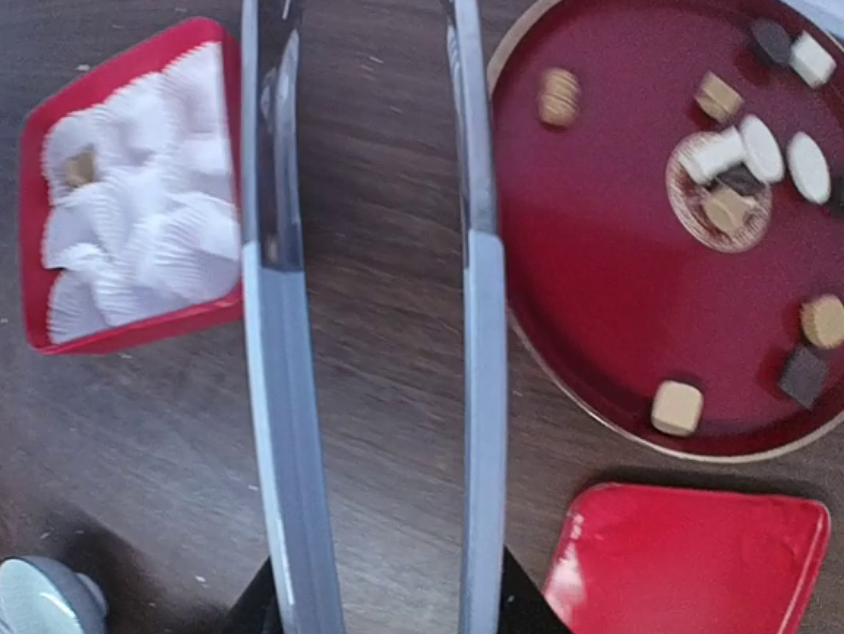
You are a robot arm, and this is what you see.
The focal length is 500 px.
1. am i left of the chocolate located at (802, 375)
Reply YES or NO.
YES
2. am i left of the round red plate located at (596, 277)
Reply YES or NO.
YES
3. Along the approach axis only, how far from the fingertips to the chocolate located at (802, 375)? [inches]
4.2
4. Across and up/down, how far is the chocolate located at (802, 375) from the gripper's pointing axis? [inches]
right 9.1; down 1.5
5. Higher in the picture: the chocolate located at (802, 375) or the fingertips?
the chocolate located at (802, 375)
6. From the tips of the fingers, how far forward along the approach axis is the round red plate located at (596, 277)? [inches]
6.8
